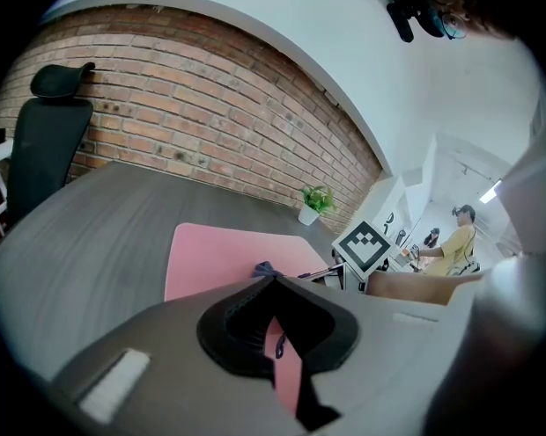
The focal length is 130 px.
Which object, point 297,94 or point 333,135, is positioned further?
point 333,135

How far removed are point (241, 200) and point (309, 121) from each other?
53.4 centimetres

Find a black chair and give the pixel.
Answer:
(44, 141)

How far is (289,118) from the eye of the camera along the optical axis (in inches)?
21.05

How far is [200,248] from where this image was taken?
26.0 centimetres

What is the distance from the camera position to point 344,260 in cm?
16.2

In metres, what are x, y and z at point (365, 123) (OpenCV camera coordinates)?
(0.522, -0.534, 0.556)

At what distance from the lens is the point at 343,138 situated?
709 millimetres

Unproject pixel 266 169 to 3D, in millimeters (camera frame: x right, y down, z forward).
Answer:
(-34, -247, 640)

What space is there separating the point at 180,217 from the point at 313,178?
743 millimetres

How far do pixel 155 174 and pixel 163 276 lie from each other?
0.452m

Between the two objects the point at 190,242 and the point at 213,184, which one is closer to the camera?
the point at 190,242

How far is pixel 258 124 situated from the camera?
1.659 ft

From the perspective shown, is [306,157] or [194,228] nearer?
[194,228]

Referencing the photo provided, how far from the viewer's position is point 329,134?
0.657 m

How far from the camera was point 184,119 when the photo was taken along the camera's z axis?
381 mm

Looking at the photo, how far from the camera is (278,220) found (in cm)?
58.5

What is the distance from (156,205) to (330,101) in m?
0.910
